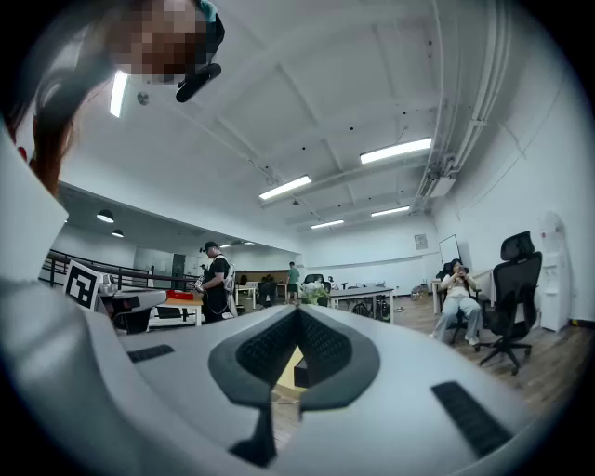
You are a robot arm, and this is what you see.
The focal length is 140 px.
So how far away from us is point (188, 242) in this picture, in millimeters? about 5799 millimeters
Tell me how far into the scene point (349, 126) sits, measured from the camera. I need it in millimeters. about 2115 millimeters
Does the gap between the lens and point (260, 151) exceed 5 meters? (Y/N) N
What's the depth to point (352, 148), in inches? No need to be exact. about 101 inches
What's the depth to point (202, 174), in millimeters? about 2883 millimeters
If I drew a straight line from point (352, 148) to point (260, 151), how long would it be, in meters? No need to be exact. about 1.93 meters
